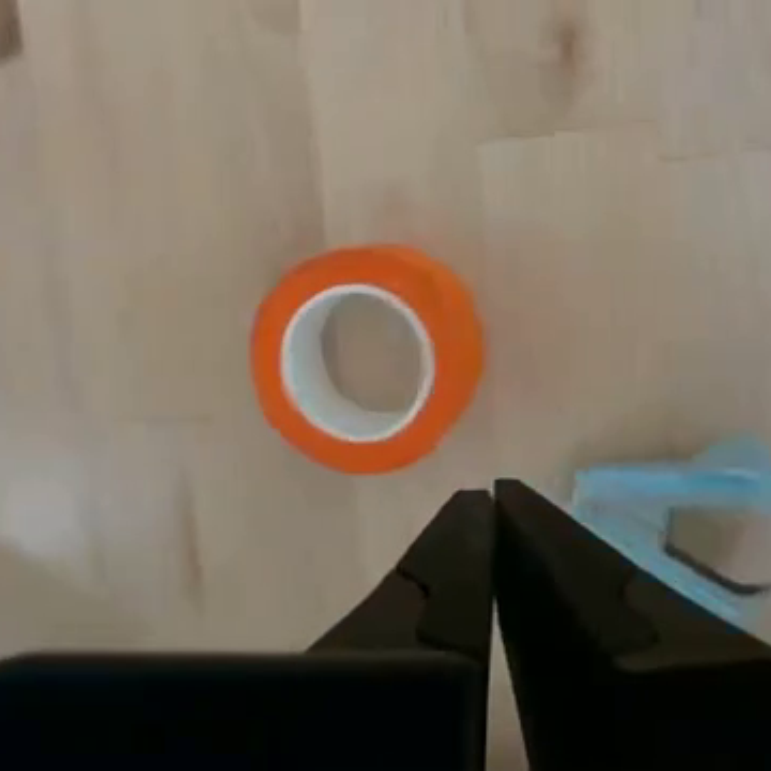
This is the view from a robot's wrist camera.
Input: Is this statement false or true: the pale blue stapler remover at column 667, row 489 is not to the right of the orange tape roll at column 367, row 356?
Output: false
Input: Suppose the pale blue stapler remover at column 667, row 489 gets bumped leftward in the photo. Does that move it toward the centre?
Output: yes
